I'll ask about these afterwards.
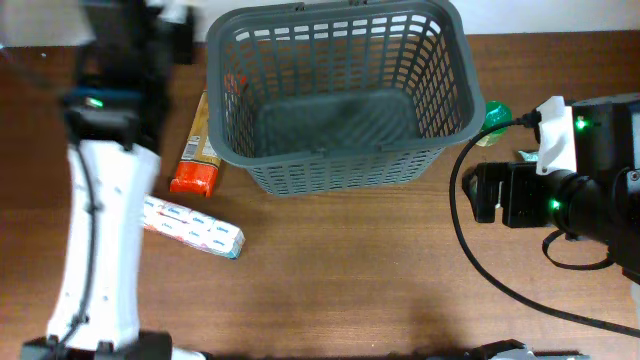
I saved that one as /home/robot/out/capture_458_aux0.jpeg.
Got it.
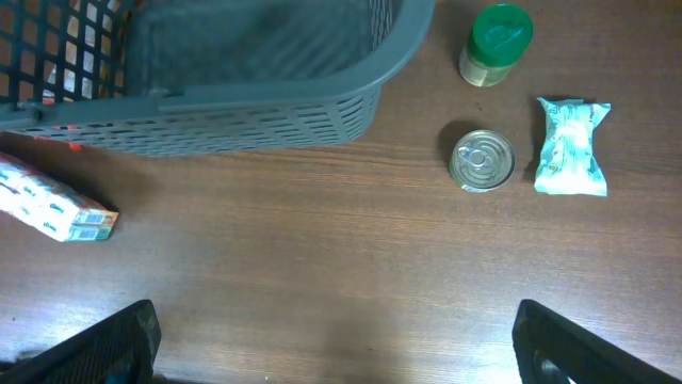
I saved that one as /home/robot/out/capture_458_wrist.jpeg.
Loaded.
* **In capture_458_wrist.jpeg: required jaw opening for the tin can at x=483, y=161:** 77mm
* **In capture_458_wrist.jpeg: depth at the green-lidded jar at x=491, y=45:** 393mm
